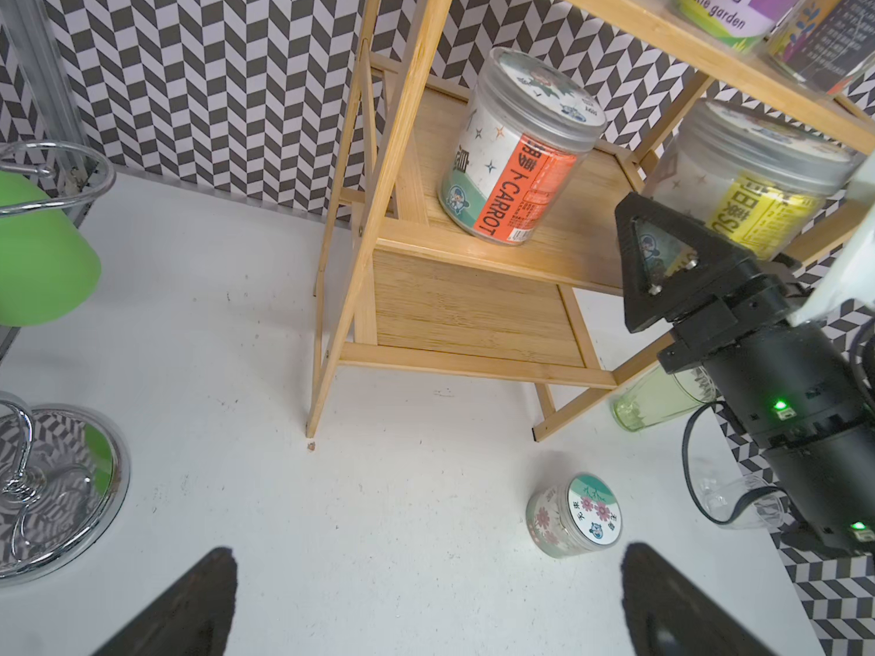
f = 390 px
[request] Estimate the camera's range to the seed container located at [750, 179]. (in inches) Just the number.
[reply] 9.0
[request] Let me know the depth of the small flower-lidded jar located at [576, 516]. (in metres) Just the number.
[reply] 0.450
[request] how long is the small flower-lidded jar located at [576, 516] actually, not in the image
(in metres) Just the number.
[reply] 0.113
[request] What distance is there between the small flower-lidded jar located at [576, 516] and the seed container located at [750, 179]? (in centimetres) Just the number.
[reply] 35.8
